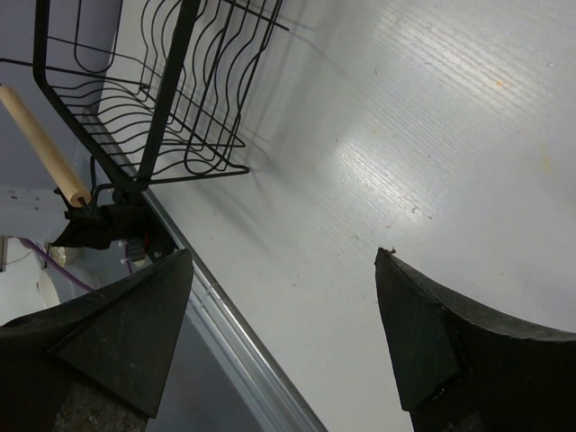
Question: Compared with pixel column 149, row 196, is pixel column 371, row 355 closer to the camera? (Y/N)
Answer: Y.

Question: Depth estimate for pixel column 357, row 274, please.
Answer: 37.5 centimeters.

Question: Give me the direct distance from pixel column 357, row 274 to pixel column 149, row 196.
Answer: 40.7 centimeters.

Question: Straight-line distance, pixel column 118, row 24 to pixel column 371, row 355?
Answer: 67.5 centimeters.

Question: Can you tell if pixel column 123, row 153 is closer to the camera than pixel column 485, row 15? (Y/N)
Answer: N.

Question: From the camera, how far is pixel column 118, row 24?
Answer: 62.2 centimeters.

